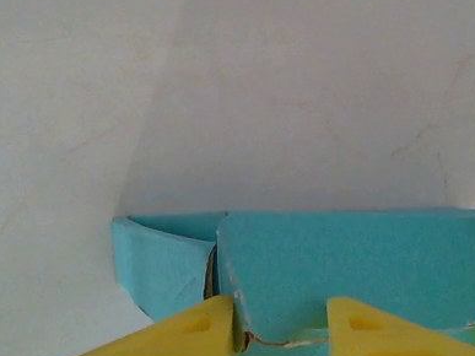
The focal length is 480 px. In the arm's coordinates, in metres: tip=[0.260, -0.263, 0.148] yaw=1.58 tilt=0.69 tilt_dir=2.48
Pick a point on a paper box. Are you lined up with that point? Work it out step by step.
Paper box: pixel (408, 263)
Where the gripper would land if lowered straight down: (278, 323)
Offset right in the image ≈ 0.043 m
Offset up in the image ≈ 0.006 m
Image right, in the arm's axes = (cos(yaw), sin(yaw)) = (cos(1.58), sin(1.58)) = (-0.009, 1.000)
Image up, in the arm's axes = (-sin(yaw), cos(yaw)) = (-1.000, -0.009)
Move = offset right × image right + offset up × image up = 0.043 × (-0.009, 1.000) + 0.006 × (-1.000, -0.009) = (-0.006, 0.043) m
Goal = tip + move = (0.260, -0.263) + (-0.006, 0.043) = (0.254, -0.220) m
Distance to move = √((-0.006)² + 0.043²) = 0.043 m
Lined up (within 0.02 m)? 0.043 ≥ 0.02, so no
